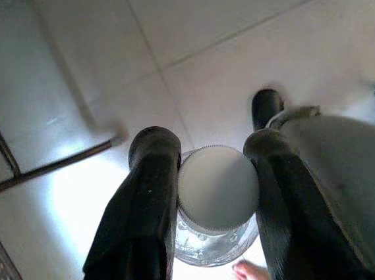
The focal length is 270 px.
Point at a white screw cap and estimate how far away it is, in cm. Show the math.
Position in the image: (219, 190)
Endpoints: (218, 146), (218, 231)
Span in pixels = 231 − 146 = 85 px
Actual span ≈ 2.7 cm
Distance = focal length × actual span / span in pixels = 270 × 2.7 / 85 = 8.6 cm
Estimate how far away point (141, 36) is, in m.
0.618
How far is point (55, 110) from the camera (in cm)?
70.4
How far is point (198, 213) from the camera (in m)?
0.079
